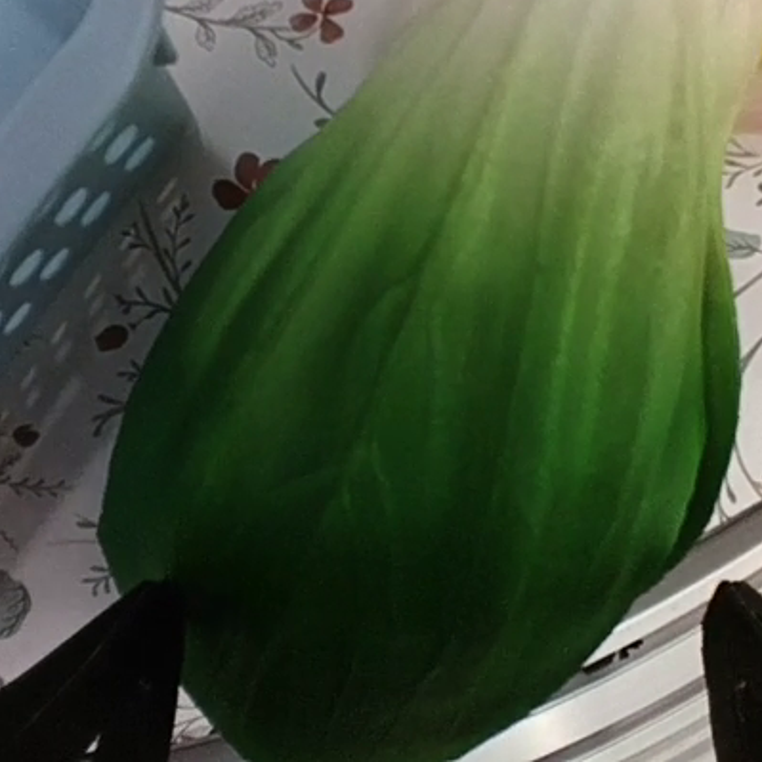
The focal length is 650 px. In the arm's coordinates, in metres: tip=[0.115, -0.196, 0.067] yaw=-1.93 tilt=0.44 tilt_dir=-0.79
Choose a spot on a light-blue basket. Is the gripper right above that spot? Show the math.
Light-blue basket: pixel (23, 127)
Going straight down, the gripper lands at: (442, 624)
Error right in the image ≈ -0.052 m
Error up in the image ≈ 0.072 m
Image right, in the arm's axes = (cos(yaw), sin(yaw)) = (cos(-1.93), sin(-1.93)) = (-0.352, -0.936)
Image up, in the arm's axes = (-sin(yaw), cos(yaw)) = (0.936, -0.352)
Move = error right × image right + error up × image up = -0.052 × (-0.352, -0.936) + 0.072 × (0.936, -0.352) = (0.086, 0.023) m
Goal = tip + move = (0.115, -0.196) + (0.086, 0.023) = (0.201, -0.173) m
Length of the move = √(0.086² + 0.023²) = 0.089 m
Lined up (within 0.02 m)? 0.089 ≥ 0.02, so no
